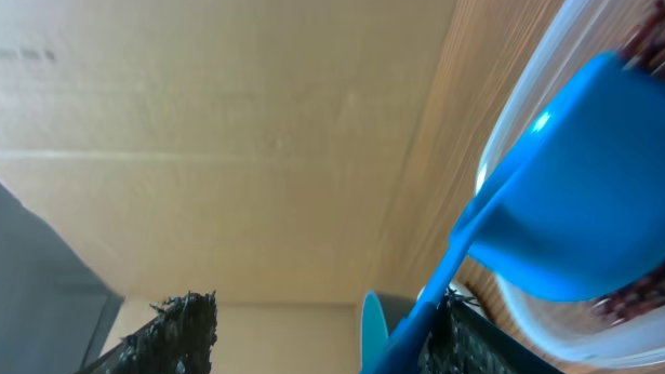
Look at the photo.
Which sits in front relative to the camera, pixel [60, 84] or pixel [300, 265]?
pixel [60, 84]
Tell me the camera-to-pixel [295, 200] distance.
approx. 72.9 cm
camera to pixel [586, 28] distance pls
approx. 13.8 cm
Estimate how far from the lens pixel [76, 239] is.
approx. 89.3 cm
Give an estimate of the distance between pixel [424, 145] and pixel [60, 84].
approx. 54.6 cm
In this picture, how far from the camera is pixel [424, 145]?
approx. 48.8 cm
